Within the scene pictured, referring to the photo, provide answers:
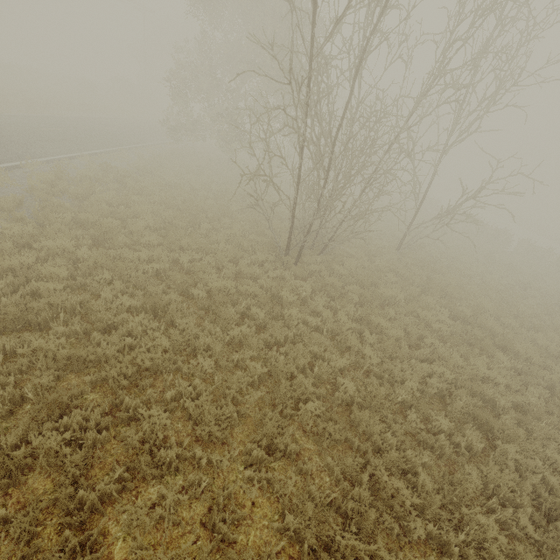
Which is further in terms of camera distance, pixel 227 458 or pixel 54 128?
pixel 54 128

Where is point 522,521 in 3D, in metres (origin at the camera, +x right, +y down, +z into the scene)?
(4.08, 4.07, 4.71)

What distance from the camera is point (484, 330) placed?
34.1 ft

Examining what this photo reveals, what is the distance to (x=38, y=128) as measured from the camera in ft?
54.7

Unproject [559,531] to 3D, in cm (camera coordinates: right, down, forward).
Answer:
(489, 440, 490)

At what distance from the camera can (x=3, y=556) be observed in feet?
9.36

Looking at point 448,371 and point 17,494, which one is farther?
point 448,371

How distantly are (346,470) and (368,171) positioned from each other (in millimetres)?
31404

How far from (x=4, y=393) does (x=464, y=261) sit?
68.7 ft

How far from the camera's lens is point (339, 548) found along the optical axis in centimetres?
394

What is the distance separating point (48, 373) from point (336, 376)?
5.71 metres

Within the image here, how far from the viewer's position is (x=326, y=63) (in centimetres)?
870

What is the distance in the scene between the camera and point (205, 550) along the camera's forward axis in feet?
11.0

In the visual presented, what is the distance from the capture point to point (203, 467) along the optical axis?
14.4 ft

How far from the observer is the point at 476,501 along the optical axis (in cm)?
471

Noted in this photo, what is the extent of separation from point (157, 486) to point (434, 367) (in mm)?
6822

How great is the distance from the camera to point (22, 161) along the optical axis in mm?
12000

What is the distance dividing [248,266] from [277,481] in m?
6.50

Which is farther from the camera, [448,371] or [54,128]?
[54,128]

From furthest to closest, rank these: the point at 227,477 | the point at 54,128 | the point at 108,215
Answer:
1. the point at 54,128
2. the point at 108,215
3. the point at 227,477

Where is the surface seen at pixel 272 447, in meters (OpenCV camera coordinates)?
(-0.13, 2.85, 4.77)

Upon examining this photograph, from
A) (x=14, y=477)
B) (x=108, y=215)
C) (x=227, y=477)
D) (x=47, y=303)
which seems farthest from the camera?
(x=108, y=215)
